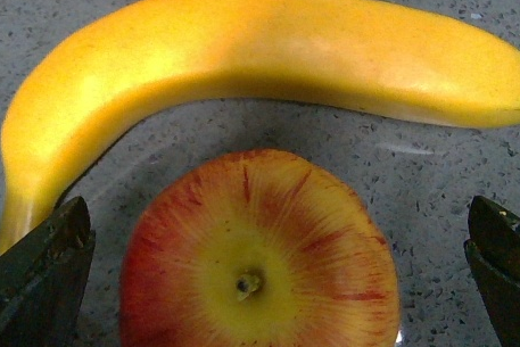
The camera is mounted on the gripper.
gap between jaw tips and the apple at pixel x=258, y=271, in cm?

1.5 centimeters

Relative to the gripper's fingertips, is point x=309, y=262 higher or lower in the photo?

lower

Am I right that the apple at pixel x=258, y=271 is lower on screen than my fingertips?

yes

